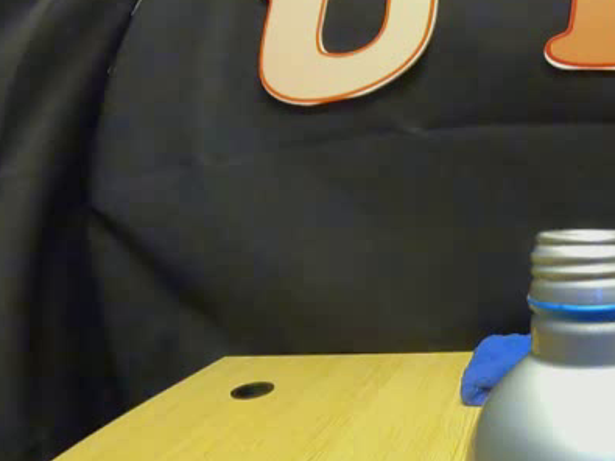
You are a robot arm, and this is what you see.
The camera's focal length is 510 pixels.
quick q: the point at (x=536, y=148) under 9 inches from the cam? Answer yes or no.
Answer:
No
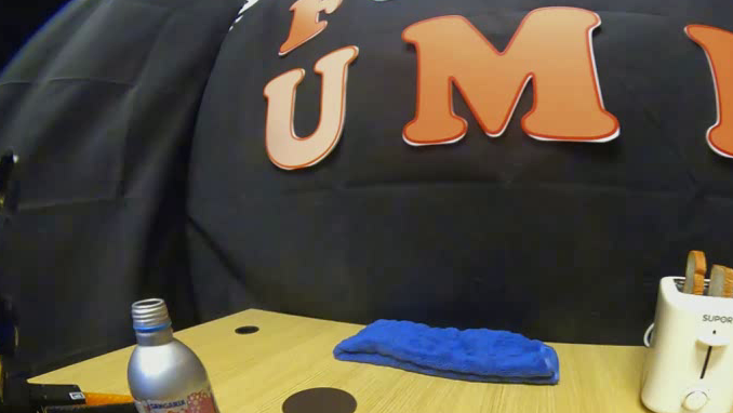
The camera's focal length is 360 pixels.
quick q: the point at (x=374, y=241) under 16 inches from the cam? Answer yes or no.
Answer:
No
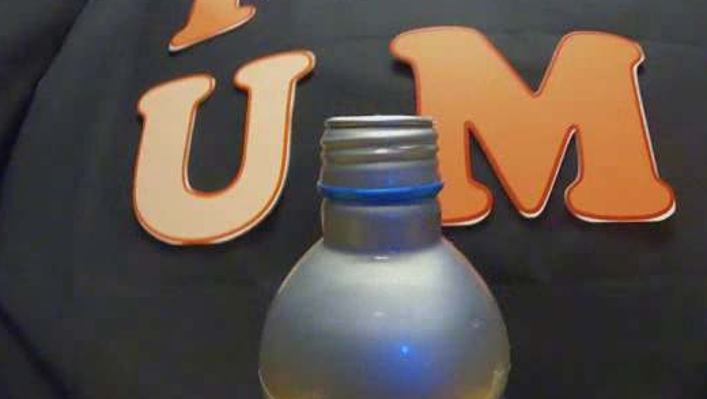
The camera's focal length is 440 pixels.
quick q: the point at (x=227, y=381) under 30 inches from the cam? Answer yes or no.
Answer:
Yes
